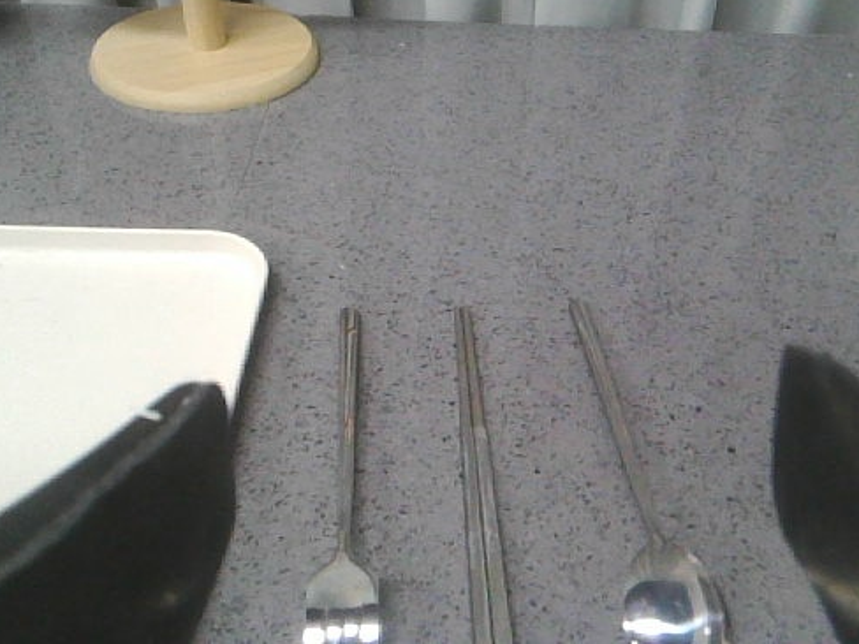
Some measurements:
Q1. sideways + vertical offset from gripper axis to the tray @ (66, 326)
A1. left by 7.7 in / down by 4.7 in

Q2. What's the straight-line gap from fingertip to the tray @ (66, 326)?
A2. 13.3 in

